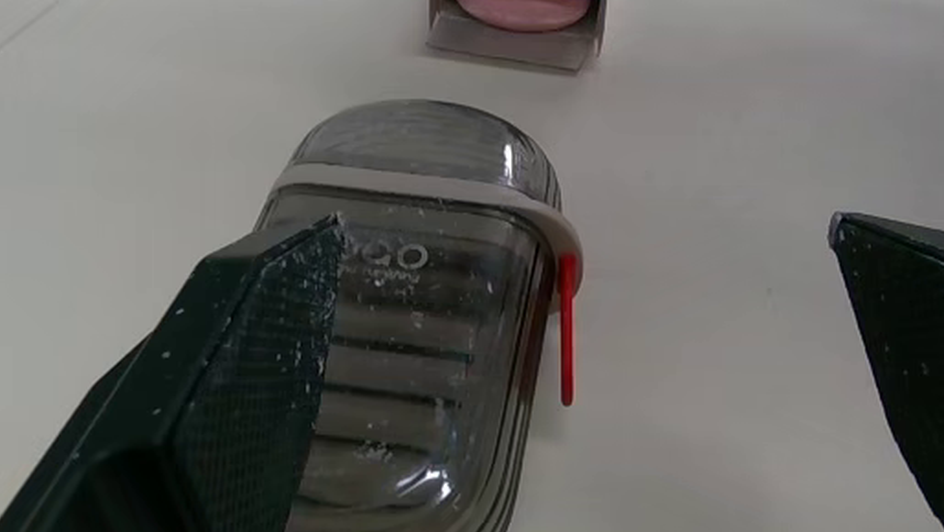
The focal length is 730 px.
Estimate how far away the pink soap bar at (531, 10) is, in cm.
24.7
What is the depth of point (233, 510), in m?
0.065
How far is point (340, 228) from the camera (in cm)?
10.1
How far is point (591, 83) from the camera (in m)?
0.239
